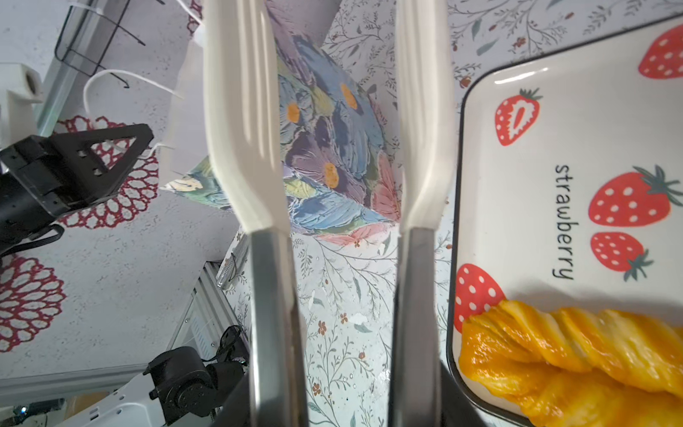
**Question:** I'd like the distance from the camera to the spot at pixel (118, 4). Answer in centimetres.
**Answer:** About 45.0 cm

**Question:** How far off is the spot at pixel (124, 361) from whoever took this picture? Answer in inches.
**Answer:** About 28.7 in

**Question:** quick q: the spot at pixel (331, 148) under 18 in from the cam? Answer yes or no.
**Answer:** Yes

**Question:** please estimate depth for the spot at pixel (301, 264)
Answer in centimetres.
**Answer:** About 52.1 cm

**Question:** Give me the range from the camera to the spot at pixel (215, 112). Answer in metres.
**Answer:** About 0.063 m

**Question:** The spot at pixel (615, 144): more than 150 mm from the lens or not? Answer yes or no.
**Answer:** Yes

